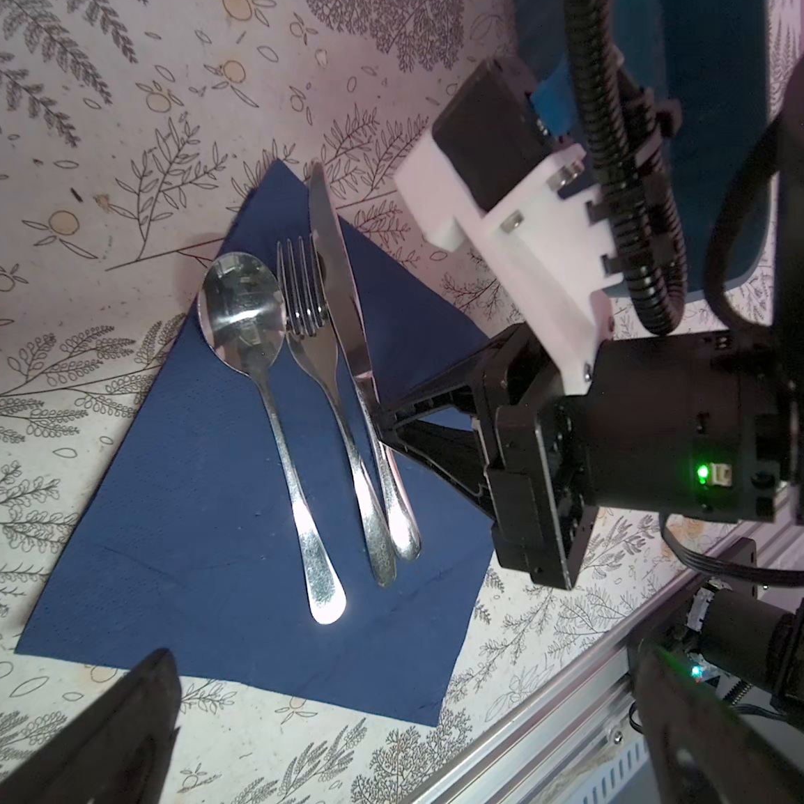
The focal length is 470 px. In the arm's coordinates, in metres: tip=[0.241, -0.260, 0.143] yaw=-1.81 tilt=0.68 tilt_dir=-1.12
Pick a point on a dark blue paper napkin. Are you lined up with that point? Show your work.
Dark blue paper napkin: pixel (196, 511)
Going straight down, the gripper lands at: (245, 517)
Gap right in the image ≈ -0.020 m
Gap up in the image ≈ 0.005 m
Image right, in the arm's axes = (cos(yaw), sin(yaw)) = (cos(-1.81), sin(-1.81)) = (-0.237, -0.972)
Image up, in the arm's axes = (-sin(yaw), cos(yaw)) = (0.972, -0.237)
Move = gap right × image right + gap up × image up = -0.020 × (-0.237, -0.972) + 0.005 × (0.972, -0.237) = (0.010, 0.018) m
New position = tip + move = (0.241, -0.260) + (0.010, 0.018) = (0.251, -0.242) m
Distance to move = √(0.010² + 0.018²) = 0.021 m
Lined up (within 0.02 m)? 0.021 ≥ 0.02, so no
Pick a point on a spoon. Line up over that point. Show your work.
Spoon: pixel (243, 315)
Going straight down, the gripper lands at: (245, 517)
Gap right in the image ≈ -0.002 m
Gap up in the image ≈ 0.081 m
Image right, in the arm's axes = (cos(yaw), sin(yaw)) = (cos(-1.81), sin(-1.81)) = (-0.237, -0.972)
Image up, in the arm's axes = (-sin(yaw), cos(yaw)) = (0.972, -0.237)
Move = gap right × image right + gap up × image up = -0.002 × (-0.237, -0.972) + 0.081 × (0.972, -0.237) = (0.079, -0.017) m
New position = tip + move = (0.241, -0.260) + (0.079, -0.017) = (0.320, -0.277) m
Distance to move = √(0.079² + (-0.017)²) = 0.081 m
Lined up to begin with (within 0.02 m)? 0.081 ≥ 0.02, so no
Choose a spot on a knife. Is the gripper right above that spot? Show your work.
Knife: pixel (341, 279)
Going straight down, the gripper lands at: (245, 517)
Gap right in the image ≈ 0.044 m
Gap up in the image ≈ 0.100 m
Image right, in the arm's axes = (cos(yaw), sin(yaw)) = (cos(-1.81), sin(-1.81)) = (-0.237, -0.972)
Image up, in the arm's axes = (-sin(yaw), cos(yaw)) = (0.972, -0.237)
Move = gap right × image right + gap up × image up = 0.044 × (-0.237, -0.972) + 0.100 × (0.972, -0.237) = (0.087, -0.066) m
New position = tip + move = (0.241, -0.260) + (0.087, -0.066) = (0.328, -0.326) m
Distance to move = √(0.087² + (-0.066)²) = 0.109 m
Lined up (within 0.02 m)? 0.109 ≥ 0.02, so no
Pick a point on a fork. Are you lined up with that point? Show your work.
Fork: pixel (320, 352)
Going straight down, the gripper lands at: (245, 517)
Gap right in the image ≈ 0.034 m
Gap up in the image ≈ 0.068 m
Image right, in the arm's axes = (cos(yaw), sin(yaw)) = (cos(-1.81), sin(-1.81)) = (-0.237, -0.972)
Image up, in the arm's axes = (-sin(yaw), cos(yaw)) = (0.972, -0.237)
Move = gap right × image right + gap up × image up = 0.034 × (-0.237, -0.972) + 0.068 × (0.972, -0.237) = (0.058, -0.049) m
New position = tip + move = (0.241, -0.260) + (0.058, -0.049) = (0.299, -0.309) m
Distance to move = √(0.058² + (-0.049)²) = 0.076 m
Lined up (within 0.02 m)? 0.076 ≥ 0.02, so no
